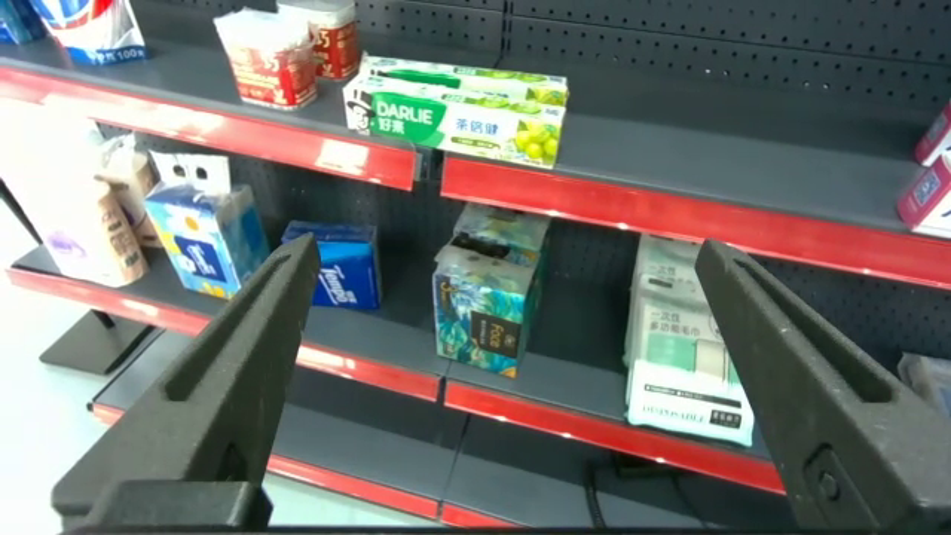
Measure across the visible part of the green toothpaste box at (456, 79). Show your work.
True span ≈ 21.9 cm
Edge pixels: (361, 69), (566, 91)
Span in the image = √((566 − 361)² + (91 − 69)²) = 206 px
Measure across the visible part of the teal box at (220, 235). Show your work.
True span ≈ 16.0 cm
Edge pixels: (167, 252), (261, 223)
Span in the image = √((261 − 167)² + (252 − 223)²) = 98 px
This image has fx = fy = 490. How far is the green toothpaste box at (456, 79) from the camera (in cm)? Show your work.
Depth = focal length × true span / span in the image = 490 × 21.9 / 206 = 52.1 cm
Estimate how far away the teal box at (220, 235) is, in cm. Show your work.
Depth = focal length × true span / span in the image = 490 × 16.0 / 98 = 80.0 cm
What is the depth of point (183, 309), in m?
0.867
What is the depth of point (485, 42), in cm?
70.5
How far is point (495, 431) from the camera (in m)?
1.097
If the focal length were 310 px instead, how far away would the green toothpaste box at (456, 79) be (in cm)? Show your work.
Depth = focal length × true span / span in the image = 310 × 21.9 / 206 = 33.0 cm
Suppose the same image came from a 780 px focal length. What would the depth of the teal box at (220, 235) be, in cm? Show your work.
Depth = focal length × true span / span in the image = 780 × 16.0 / 98 = 127.3 cm
